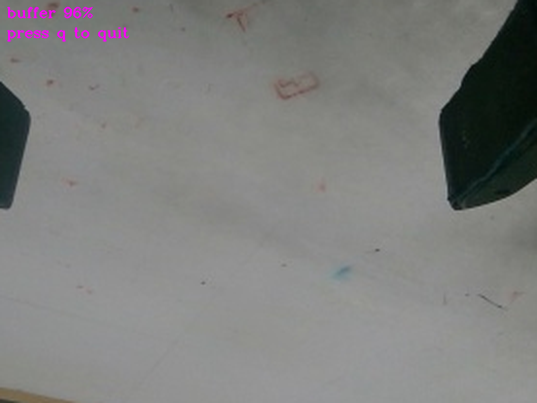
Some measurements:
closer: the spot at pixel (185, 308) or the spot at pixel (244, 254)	The spot at pixel (244, 254).
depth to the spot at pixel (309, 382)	31.3 cm.
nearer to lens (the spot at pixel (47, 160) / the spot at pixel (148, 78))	The spot at pixel (148, 78).
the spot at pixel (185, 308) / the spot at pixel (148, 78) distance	14.6 cm.
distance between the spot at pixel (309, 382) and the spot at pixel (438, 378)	9.2 cm.
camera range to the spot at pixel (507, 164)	6.6 cm.
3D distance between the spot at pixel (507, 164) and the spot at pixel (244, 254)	15.3 cm.
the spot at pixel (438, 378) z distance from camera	30.0 cm.
